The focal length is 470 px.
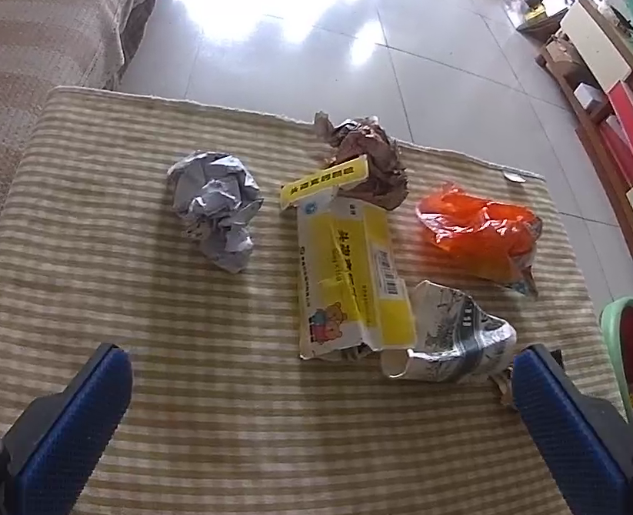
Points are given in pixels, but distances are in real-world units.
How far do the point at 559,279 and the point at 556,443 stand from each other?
39.7cm

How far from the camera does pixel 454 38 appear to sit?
1645 millimetres

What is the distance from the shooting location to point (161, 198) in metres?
0.338

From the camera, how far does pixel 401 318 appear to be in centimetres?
32.1

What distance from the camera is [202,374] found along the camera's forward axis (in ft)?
0.929

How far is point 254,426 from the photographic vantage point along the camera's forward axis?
27.7 cm

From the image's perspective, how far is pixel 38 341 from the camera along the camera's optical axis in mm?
256

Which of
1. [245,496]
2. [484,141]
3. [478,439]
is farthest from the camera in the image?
[484,141]

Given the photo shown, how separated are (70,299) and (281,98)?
3.129 feet

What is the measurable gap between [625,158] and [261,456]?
5.149 feet

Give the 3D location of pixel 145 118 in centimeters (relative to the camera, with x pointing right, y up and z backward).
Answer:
(-14.6, 11.6, -37.3)

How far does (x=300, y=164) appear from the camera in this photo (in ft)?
1.319

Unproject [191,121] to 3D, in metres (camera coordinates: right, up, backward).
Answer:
(-0.109, 0.116, -0.388)

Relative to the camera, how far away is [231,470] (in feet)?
0.845

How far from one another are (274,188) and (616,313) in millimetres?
400

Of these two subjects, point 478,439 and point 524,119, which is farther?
point 524,119

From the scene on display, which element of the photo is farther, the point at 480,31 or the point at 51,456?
the point at 480,31

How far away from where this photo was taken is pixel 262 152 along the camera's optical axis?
396 mm

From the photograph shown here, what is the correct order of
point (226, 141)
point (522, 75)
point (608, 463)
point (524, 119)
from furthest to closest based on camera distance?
point (522, 75), point (524, 119), point (226, 141), point (608, 463)

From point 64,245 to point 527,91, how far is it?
1.764 meters

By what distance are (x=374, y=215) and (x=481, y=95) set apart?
1323 millimetres

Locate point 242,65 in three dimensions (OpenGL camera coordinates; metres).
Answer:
(-0.196, 0.501, -1.157)

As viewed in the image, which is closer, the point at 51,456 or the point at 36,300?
the point at 51,456
